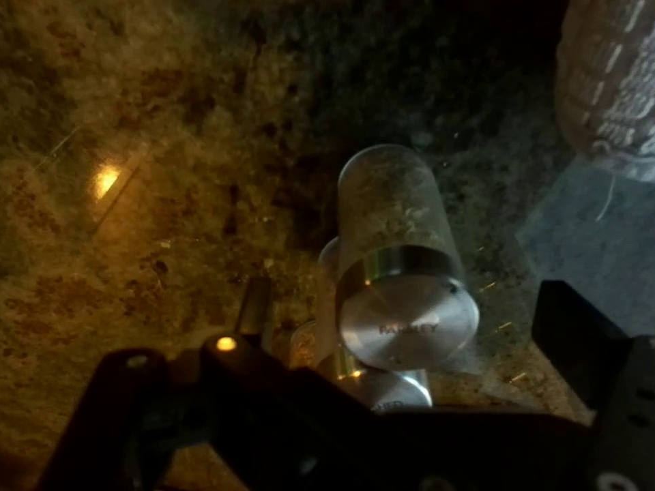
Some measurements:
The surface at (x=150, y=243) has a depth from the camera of 25.5 centimetres.
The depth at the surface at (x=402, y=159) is 20.6 centimetres.
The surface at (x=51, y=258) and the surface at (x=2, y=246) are 2.5 centimetres apart.
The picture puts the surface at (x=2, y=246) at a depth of 25.7 centimetres.
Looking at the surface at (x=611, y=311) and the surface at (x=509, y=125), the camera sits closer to the surface at (x=509, y=125).
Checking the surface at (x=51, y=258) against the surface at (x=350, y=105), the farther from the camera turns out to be the surface at (x=51, y=258).
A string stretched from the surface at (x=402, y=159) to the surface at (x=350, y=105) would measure 3.2 centimetres.
